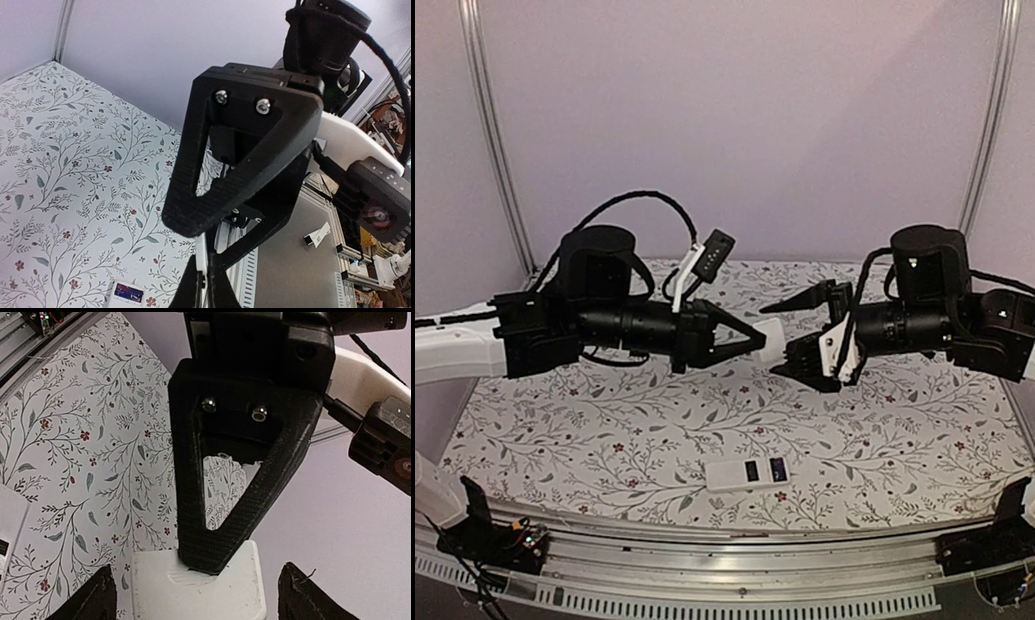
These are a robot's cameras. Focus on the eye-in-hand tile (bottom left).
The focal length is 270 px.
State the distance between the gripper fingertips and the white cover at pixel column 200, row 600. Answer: 0.012 m
